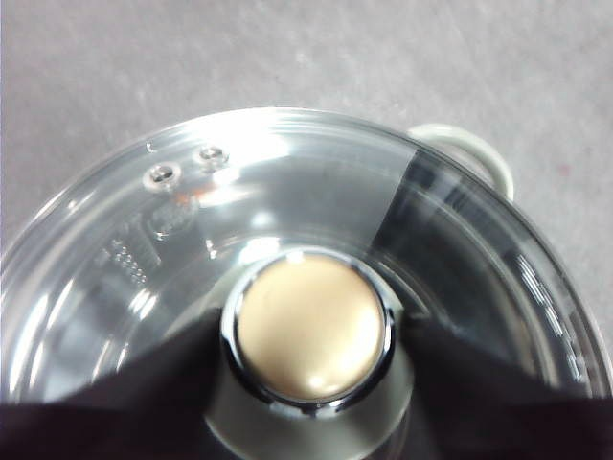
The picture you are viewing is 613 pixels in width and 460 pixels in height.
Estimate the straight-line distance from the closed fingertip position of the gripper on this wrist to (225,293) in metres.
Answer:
0.038

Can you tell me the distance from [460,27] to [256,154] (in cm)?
38.3

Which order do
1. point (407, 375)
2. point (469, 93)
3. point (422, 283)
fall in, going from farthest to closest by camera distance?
1. point (469, 93)
2. point (422, 283)
3. point (407, 375)

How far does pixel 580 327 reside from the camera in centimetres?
18.0

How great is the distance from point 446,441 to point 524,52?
1.594 ft

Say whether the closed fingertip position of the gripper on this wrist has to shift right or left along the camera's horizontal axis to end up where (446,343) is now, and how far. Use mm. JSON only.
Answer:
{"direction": "right", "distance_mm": 31}

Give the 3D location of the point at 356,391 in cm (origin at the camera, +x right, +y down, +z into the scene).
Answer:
(1.1, 3.9, 10.7)

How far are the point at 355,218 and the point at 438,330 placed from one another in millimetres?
122

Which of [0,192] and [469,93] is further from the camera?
[469,93]

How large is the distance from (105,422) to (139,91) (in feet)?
1.298

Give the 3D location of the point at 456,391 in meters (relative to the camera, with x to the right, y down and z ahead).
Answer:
(0.030, 0.034, 0.092)

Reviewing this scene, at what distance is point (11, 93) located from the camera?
0.396 meters

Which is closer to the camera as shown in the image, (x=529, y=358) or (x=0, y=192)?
(x=529, y=358)

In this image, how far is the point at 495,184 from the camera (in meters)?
0.239

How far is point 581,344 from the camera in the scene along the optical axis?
0.587ft

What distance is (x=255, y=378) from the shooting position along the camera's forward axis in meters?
0.107

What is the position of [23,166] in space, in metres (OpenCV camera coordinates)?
(-0.240, -0.053, 0.361)

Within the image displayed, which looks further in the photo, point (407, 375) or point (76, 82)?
point (76, 82)

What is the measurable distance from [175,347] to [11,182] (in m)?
0.336

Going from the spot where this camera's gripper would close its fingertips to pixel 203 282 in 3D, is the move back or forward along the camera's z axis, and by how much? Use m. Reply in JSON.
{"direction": "forward", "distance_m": 0.083}

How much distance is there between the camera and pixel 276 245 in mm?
223

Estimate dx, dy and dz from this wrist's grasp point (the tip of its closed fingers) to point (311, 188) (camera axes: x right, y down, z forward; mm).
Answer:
(-1, -48, 89)

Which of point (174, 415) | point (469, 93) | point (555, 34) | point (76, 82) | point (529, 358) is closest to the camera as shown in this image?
point (174, 415)

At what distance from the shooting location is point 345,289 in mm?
121

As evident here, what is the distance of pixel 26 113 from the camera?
38.6cm

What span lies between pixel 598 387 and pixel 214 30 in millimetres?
446

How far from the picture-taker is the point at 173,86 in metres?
0.413
